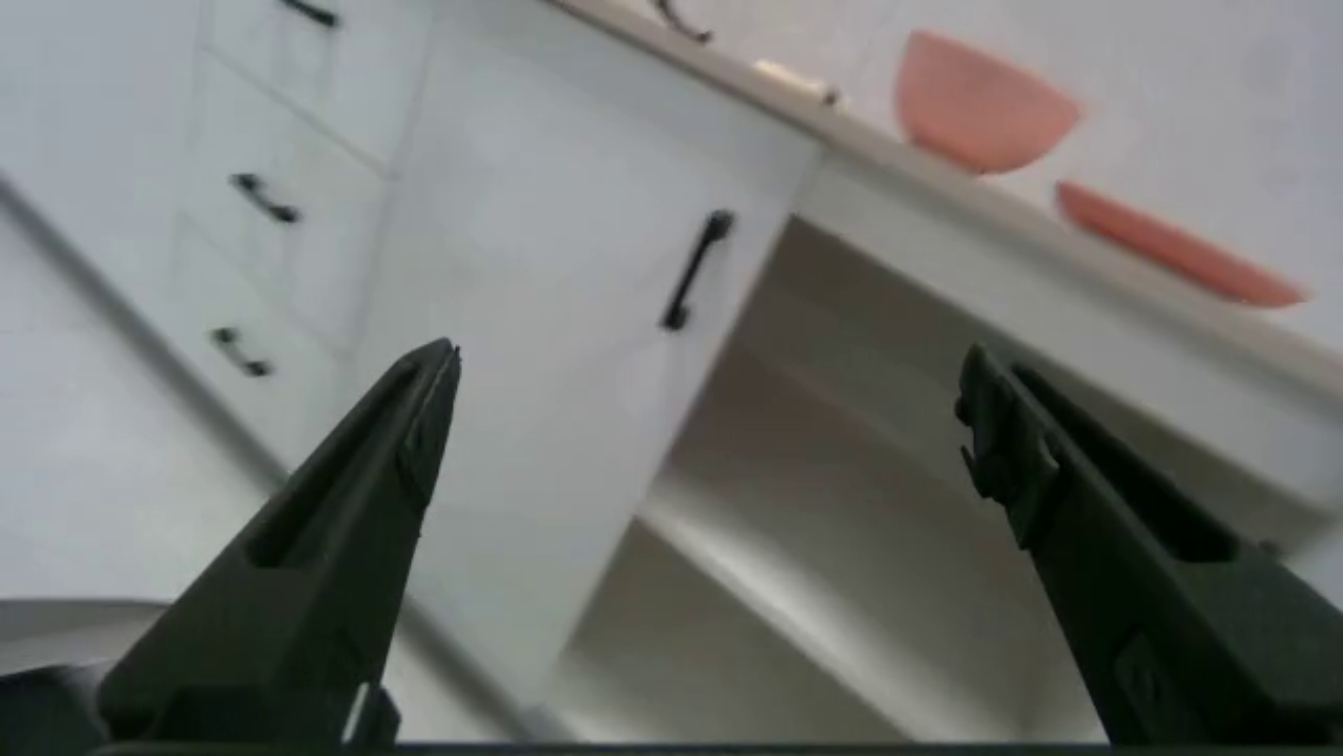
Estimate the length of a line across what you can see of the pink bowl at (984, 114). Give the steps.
Actual size ~ 12.4 cm
Opposite edges: (897, 76), (1053, 144)
Size in pixels = sqrt((1053 - 897)**2 + (144 - 76)**2) = 170 px
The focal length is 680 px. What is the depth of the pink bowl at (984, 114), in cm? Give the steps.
Depth = focal length * actual size / size in pixels = 680 * 12.4 / 170 = 49.6 cm
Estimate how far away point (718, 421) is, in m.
0.786
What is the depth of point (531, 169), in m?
0.595
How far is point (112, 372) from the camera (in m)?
1.045
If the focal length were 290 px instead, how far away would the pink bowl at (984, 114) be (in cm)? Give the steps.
Depth = focal length * actual size / size in pixels = 290 * 12.4 / 170 = 21.2 cm
